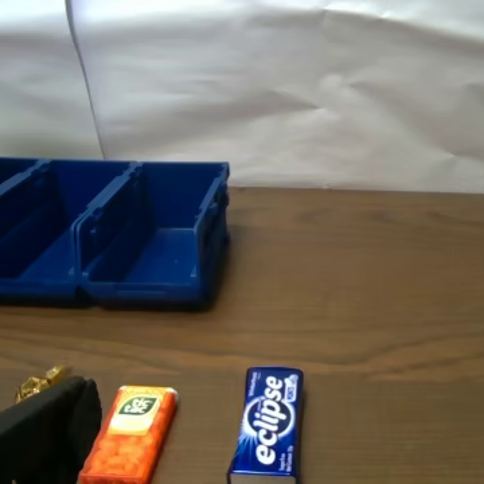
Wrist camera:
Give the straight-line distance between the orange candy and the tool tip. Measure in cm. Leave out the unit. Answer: 20.2
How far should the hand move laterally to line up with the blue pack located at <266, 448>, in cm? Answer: left: 2.4
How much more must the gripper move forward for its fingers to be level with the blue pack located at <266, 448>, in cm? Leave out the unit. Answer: 8.6
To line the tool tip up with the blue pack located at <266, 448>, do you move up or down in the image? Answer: down
